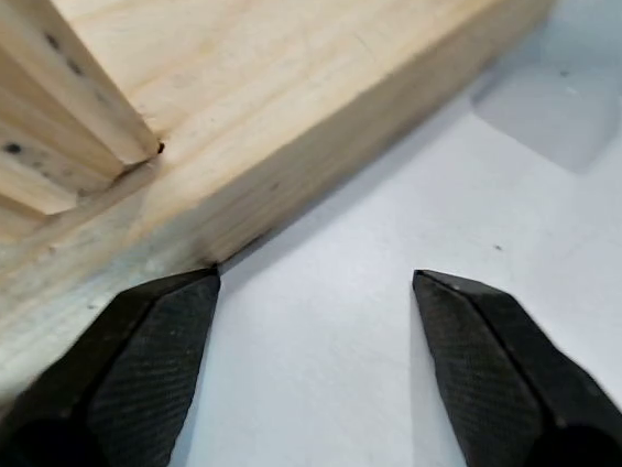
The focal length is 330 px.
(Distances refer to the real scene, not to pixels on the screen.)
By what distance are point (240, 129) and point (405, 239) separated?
0.197ft

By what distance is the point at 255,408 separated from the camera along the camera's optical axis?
8.3 cm

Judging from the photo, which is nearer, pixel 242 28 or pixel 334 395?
pixel 334 395

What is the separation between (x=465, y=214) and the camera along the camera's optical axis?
0.112 m

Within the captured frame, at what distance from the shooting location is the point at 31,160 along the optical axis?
62 mm

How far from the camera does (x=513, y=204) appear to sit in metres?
0.113

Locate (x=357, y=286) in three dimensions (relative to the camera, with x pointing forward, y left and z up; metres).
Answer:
(0.100, -0.014, -0.016)

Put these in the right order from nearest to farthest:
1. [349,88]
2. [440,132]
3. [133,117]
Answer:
1. [133,117]
2. [349,88]
3. [440,132]

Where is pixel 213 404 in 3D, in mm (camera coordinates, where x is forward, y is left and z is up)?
(84, 25, -44)

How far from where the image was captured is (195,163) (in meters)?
0.083

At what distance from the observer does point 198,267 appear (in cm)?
9.8

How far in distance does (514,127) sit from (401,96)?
5.1 cm

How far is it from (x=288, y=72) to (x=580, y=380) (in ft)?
0.328

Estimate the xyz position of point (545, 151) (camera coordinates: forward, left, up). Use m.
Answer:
(0.125, -0.086, 0.030)

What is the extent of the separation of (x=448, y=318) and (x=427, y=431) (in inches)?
1.17

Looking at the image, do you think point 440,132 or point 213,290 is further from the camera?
point 440,132

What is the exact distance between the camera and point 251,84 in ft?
0.326

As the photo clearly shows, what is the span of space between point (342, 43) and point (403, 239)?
6.4 centimetres

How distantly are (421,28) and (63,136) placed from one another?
4.13 inches

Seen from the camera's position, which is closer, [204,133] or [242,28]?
[204,133]

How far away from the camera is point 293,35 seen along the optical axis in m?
0.111

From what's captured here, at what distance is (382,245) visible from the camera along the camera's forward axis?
10.7 cm

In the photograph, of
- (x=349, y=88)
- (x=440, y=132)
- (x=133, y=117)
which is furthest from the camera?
(x=440, y=132)
